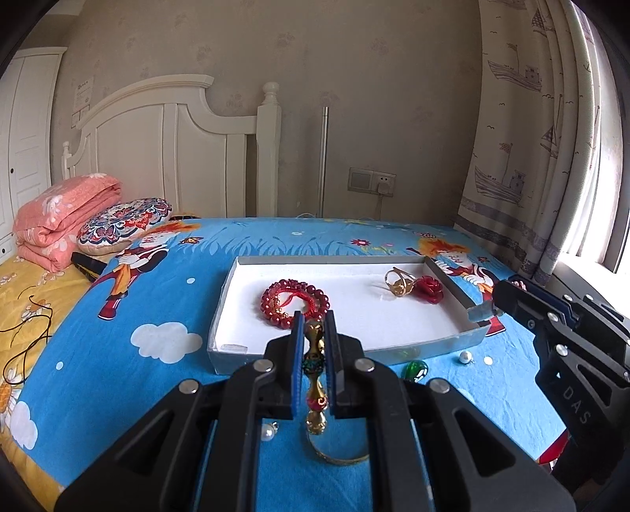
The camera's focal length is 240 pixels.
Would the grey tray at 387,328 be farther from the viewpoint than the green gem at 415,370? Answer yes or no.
Yes.

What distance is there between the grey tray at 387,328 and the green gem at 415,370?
6.4 cm.

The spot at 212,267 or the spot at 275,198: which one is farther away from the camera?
The spot at 275,198.

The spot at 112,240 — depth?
51.5 cm.

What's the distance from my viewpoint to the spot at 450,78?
62.7 cm.

